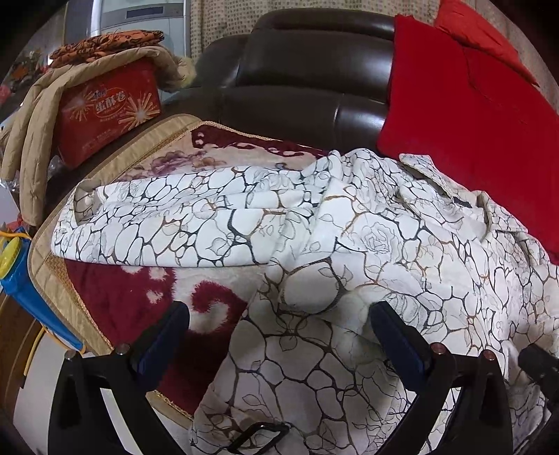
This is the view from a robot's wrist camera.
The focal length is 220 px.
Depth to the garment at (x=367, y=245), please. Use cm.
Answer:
17.0 cm
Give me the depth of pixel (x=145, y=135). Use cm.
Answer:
39.7 cm
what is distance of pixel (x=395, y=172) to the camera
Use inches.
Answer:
10.4 in
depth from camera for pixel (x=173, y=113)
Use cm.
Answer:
46.5 cm
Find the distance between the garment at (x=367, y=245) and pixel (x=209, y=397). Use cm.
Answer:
16.4 cm
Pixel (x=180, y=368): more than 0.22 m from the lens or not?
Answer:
no
